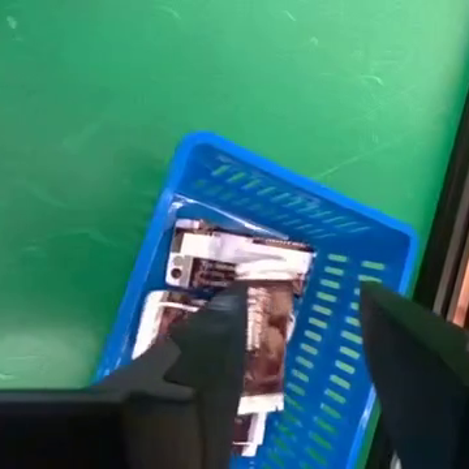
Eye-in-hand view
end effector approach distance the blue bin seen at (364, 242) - 9.6 cm
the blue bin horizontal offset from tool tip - right by 3.2 cm
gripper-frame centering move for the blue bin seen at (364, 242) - right by 3.2 cm, then down by 2.1 cm
